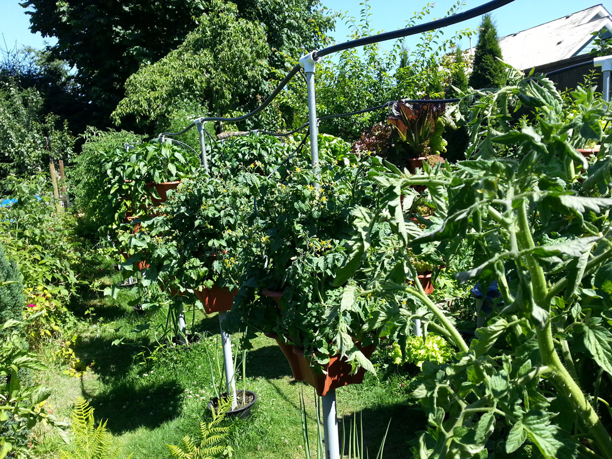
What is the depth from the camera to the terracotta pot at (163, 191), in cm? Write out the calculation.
Opposite edges: (146, 183), (179, 183)
Physical size across the view: about 27.1 cm
Size in the image = 179 - 146 = 33 px
Focal length: about 480 px
Depth = focal length * physical size / size in the image = 480 * 27.1 / 33 = 394.2 cm
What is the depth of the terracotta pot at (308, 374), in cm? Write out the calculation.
Opposite edges: (265, 334), (375, 345)
Physical size across the view: about 40.1 cm
Size in the image = sqrt((375 - 265)^2 + (345 - 334)^2) = 111 px
Depth = focal length * physical size / size in the image = 480 * 40.1 / 111 = 173.4 cm
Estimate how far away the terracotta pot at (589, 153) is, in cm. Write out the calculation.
Opposite edges: (577, 150), (599, 150)
Physical size across the view: about 7.9 cm
Size in the image = 599 - 577 = 22 px
Depth = focal length * physical size / size in the image = 480 * 7.9 / 22 = 172.4 cm
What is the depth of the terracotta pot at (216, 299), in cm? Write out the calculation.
Opposite edges: (196, 295), (237, 289)
Physical size across the view: about 25.6 cm
Size in the image = sqrt((237 - 196)^2 + (295 - 289)^2) = 41 px
Depth = focal length * physical size / size in the image = 480 * 25.6 / 41 = 299.7 cm
